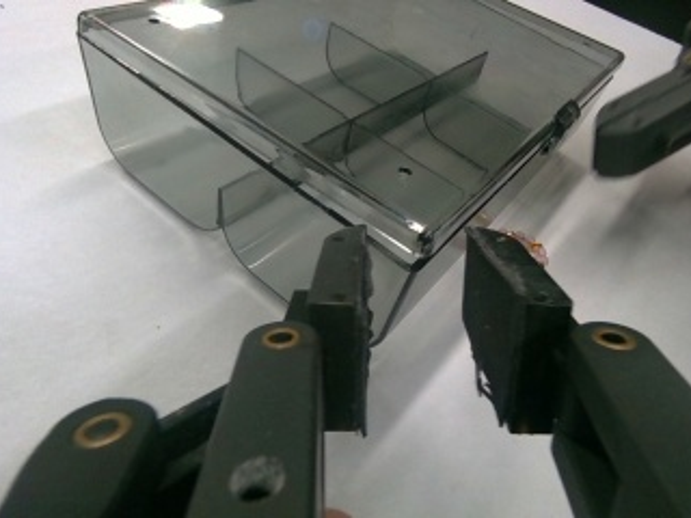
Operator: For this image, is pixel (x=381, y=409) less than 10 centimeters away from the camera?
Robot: nope
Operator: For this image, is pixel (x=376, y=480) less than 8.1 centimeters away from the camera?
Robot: nope
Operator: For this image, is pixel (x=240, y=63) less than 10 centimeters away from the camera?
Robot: nope
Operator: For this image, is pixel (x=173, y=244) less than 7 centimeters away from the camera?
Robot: nope
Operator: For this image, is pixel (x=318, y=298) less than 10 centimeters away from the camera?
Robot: yep
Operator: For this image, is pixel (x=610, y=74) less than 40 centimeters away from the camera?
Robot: yep
